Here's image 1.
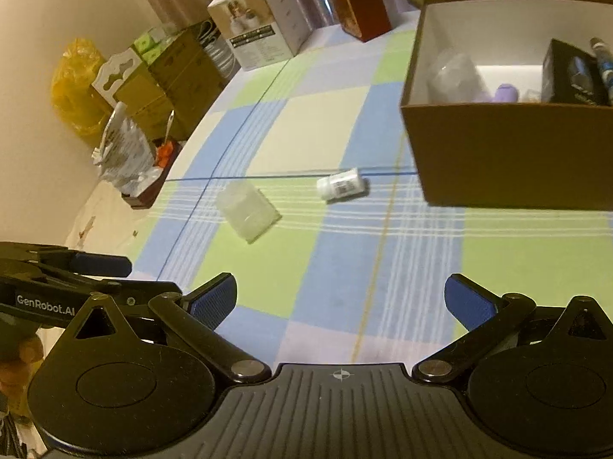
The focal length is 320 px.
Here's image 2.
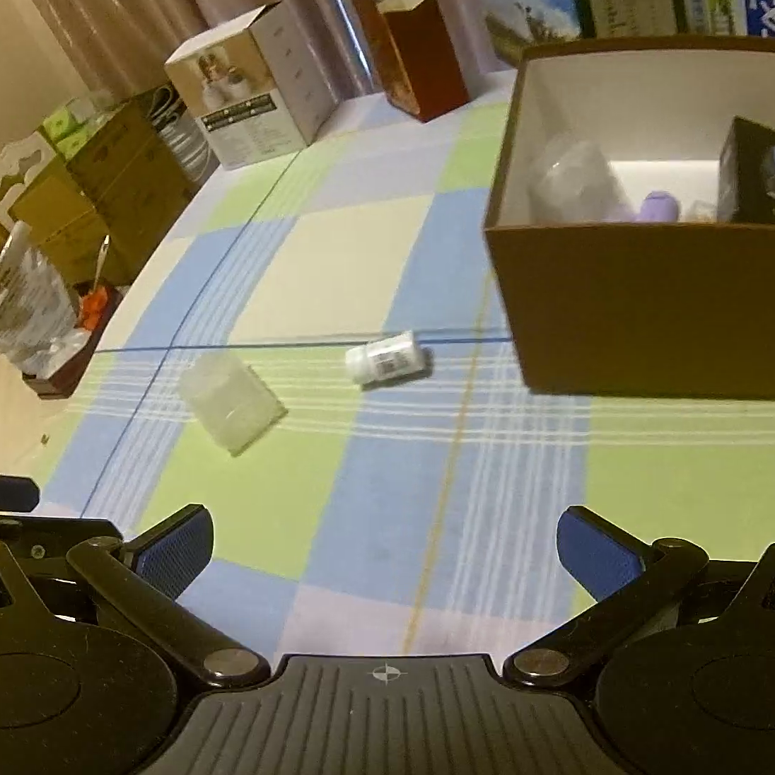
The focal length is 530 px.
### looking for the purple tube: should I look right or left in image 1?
right

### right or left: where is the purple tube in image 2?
right

